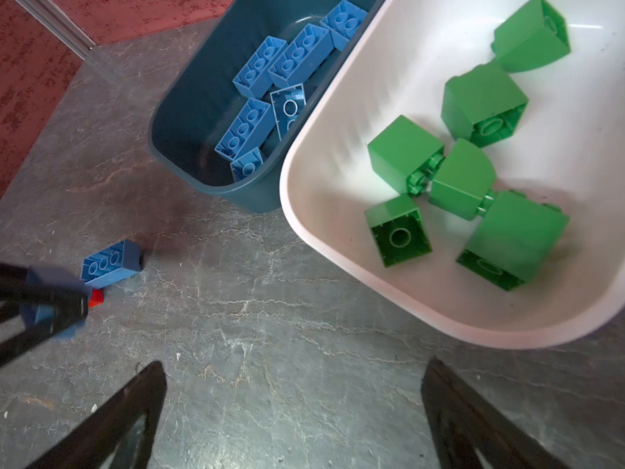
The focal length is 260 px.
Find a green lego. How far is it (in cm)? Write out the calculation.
Location: (486, 101)
Opposite edges: (468, 72), (499, 140)
Apparent span = √((499 − 468)² + (140 − 72)²) = 75 px
Physical span ≈ 4.9 cm
Depth = focal length × physical span ÷ apparent span = 260 × 4.9 ÷ 75 = 17.0 cm
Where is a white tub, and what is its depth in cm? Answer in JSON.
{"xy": [584, 157], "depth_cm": 16.3}
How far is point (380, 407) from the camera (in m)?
0.165
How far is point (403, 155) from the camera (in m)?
0.177
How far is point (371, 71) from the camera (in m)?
0.197
